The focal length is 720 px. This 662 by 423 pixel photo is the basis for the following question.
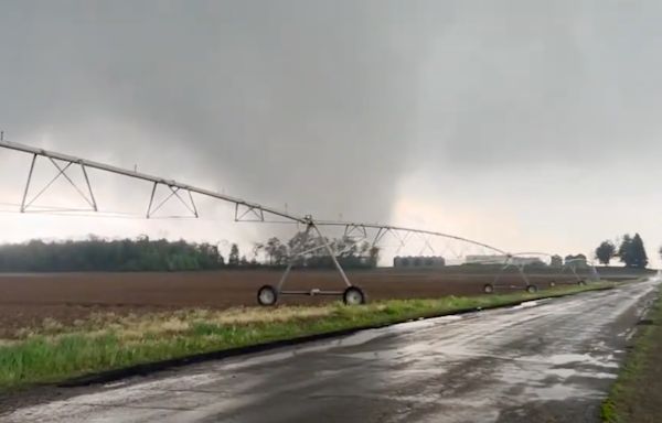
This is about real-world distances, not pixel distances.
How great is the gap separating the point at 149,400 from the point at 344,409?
3.01 meters

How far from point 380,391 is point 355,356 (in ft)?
17.8

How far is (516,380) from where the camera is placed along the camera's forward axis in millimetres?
13227

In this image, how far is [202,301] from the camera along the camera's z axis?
56062 mm

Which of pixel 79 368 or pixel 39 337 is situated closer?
pixel 79 368

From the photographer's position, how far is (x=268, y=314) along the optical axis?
31.0m

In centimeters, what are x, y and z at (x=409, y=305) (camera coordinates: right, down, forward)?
(423, 505, 3834)

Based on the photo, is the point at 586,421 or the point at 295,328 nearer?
the point at 586,421

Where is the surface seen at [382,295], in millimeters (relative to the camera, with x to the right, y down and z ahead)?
(4582, 7538, 63906)

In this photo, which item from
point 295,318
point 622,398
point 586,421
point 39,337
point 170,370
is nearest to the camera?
point 586,421

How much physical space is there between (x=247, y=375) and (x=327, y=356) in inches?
147

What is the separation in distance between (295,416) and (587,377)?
7.14m

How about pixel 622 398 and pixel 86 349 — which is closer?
pixel 622 398

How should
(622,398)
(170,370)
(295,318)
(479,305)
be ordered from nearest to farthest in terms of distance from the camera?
1. (622,398)
2. (170,370)
3. (295,318)
4. (479,305)

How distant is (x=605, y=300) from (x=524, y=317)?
2411 cm

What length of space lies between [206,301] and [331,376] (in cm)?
4348

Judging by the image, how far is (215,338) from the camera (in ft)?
64.3

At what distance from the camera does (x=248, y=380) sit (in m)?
12.9

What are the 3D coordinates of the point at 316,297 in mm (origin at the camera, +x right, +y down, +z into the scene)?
(-1207, 7017, 57969)

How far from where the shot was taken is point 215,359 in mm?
16156

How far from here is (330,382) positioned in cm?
1269

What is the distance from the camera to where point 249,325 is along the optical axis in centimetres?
2466

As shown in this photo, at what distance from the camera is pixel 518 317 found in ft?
108
